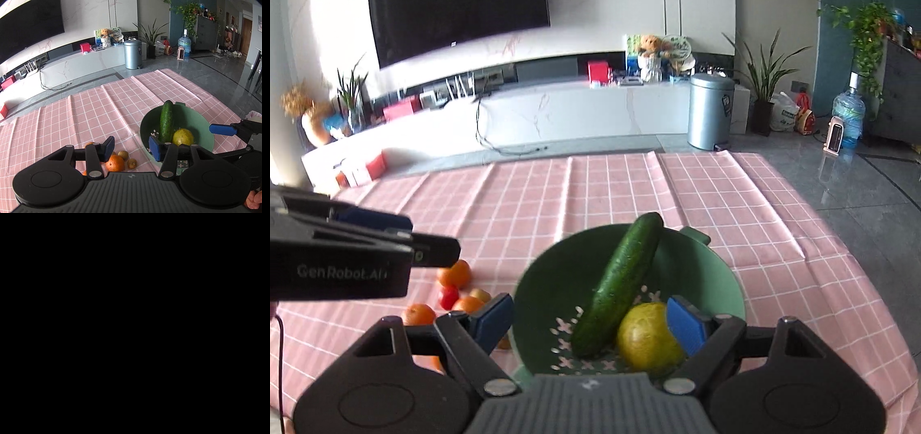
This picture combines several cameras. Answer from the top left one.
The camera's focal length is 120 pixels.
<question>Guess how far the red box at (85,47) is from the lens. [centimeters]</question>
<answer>about 150.8 cm</answer>
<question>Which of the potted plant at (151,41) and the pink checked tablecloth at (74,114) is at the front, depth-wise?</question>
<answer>the pink checked tablecloth</answer>
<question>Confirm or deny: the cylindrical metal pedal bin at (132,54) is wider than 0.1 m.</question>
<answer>yep</answer>
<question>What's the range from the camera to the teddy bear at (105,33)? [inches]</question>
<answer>about 59.9 in</answer>
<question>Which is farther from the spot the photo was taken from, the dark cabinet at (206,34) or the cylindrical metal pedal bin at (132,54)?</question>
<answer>the dark cabinet</answer>
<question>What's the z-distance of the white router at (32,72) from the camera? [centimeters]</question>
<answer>about 122.6 cm</answer>
